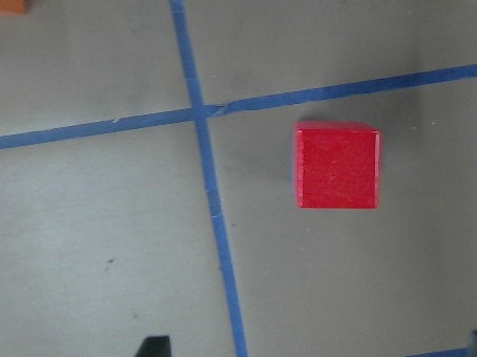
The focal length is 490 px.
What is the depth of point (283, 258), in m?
0.433
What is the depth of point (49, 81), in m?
0.405
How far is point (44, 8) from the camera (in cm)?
39.3
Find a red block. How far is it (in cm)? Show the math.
Position in the image: (337, 154)
Edge pixels: (294, 165), (379, 165)
Apparent size = 379 - 294 = 85 px
Actual size: about 5.8 cm
Distance = focal length * actual size / apparent size = 490 * 5.8 / 85 = 33.4 cm
